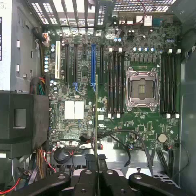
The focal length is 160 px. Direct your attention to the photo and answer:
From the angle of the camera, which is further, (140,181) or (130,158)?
(130,158)

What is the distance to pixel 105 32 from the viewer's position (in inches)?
15.46

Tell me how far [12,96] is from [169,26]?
37.7 cm

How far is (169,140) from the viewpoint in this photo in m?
0.387

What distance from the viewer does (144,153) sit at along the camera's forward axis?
0.382 m

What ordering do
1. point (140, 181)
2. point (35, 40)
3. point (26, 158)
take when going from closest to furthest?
1. point (140, 181)
2. point (26, 158)
3. point (35, 40)

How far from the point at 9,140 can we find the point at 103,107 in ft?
0.698

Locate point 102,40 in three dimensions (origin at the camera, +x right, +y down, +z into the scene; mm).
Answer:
(11, -140, 392)

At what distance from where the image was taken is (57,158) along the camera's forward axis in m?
0.367

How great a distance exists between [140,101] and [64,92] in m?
0.181

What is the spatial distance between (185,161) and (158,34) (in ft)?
0.985

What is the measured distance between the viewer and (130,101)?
383 mm

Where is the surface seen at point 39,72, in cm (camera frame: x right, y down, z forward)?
(-14.2, -6.2, 38.4)

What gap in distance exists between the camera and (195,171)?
1.084 ft

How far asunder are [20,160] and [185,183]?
1.152ft

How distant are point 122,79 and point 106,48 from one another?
0.083m

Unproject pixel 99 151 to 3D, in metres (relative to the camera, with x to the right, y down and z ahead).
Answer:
(0.004, 0.125, 0.377)

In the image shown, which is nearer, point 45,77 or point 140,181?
point 140,181

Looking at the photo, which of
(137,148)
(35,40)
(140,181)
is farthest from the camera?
(137,148)

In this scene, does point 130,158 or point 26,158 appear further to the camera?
point 130,158

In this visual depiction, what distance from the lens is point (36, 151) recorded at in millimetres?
342

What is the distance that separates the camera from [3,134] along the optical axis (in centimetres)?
22.6

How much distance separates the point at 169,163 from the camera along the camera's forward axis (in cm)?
38.7
